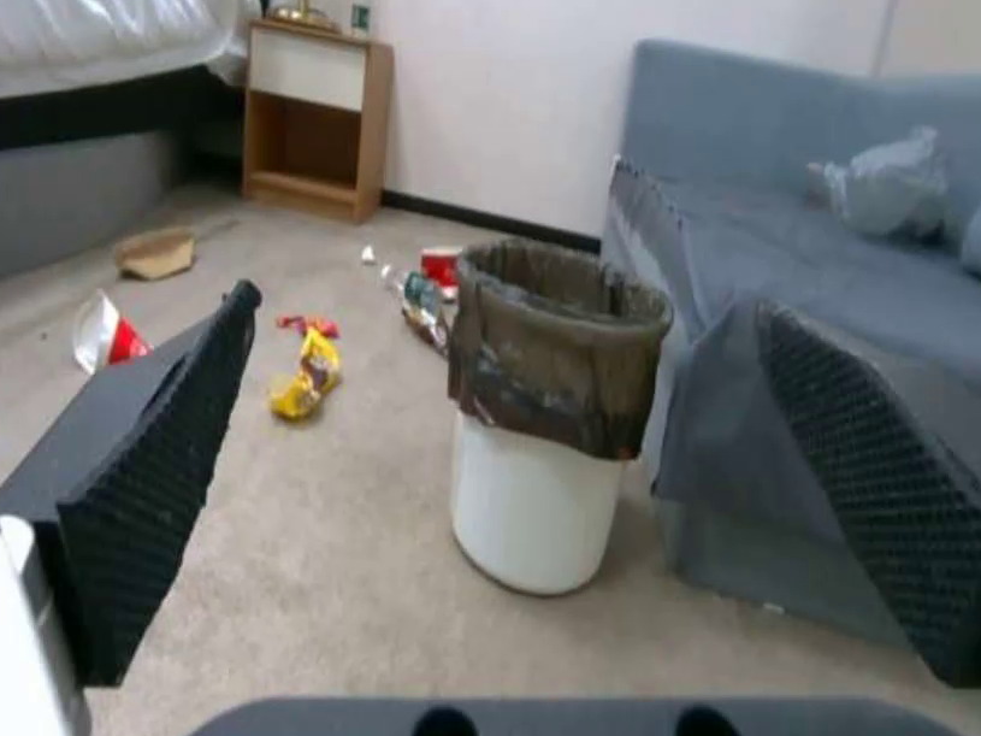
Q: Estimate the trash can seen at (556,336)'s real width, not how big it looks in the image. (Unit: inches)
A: 8.2 inches
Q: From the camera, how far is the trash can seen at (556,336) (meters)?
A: 0.570 meters
